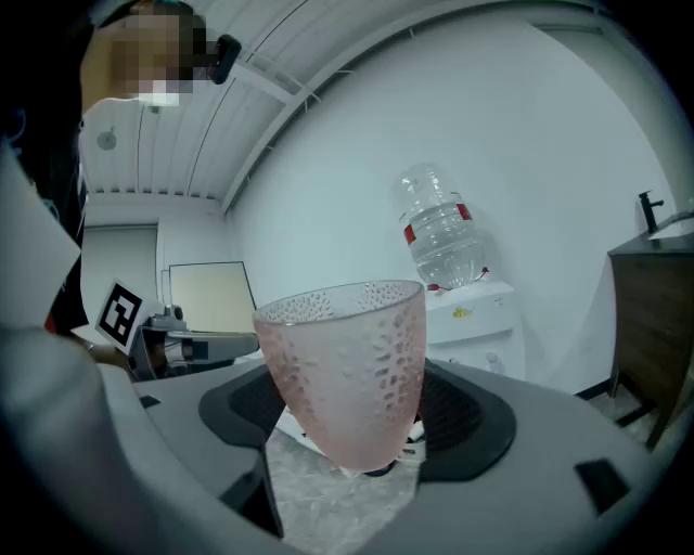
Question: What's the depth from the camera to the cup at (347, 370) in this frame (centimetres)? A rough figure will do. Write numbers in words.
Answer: Five centimetres

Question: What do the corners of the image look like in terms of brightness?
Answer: The corners are dark, fading to black around the round wide-angle view.

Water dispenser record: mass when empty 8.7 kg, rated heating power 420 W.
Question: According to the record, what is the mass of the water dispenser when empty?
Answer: The water dispenser has an empty mass of 8.7 kg.

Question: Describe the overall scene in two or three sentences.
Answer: A gripper holds a translucent pink, textured cup in a room with white walls and a ribbed white ceiling. Behind it stands a white water dispenser topped with a large clear bottle, with a dark wooden cabinet and black tap to the right. On the left are a black-and-white square marker and part of a person whose face is pixelated.

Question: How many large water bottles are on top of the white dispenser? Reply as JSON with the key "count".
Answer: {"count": 1}

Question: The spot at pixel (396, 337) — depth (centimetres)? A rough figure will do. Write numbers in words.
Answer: Six centimetres

